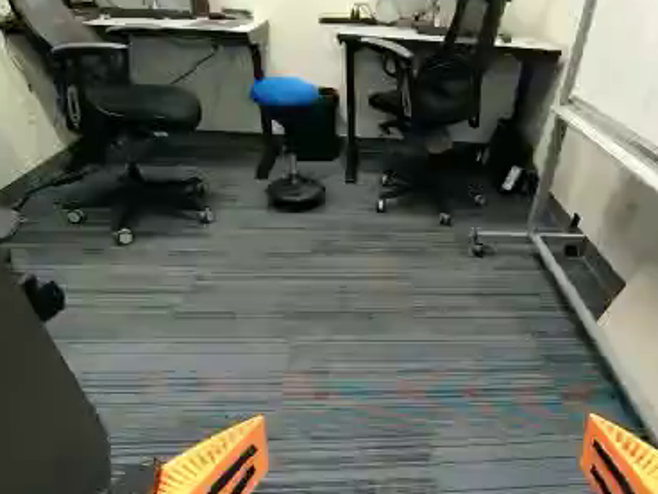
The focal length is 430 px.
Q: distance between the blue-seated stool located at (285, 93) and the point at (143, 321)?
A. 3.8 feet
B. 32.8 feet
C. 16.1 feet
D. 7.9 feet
A.
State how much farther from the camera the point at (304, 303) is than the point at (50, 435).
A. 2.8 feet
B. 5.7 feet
A.
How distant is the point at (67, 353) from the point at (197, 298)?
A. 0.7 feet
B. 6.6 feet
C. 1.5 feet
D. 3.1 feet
C.
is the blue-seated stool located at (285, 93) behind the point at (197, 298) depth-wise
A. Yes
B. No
A.
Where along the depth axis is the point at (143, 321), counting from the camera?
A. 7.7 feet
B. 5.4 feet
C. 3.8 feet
B.
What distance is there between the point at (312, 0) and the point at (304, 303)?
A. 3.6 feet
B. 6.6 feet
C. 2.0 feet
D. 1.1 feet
B.
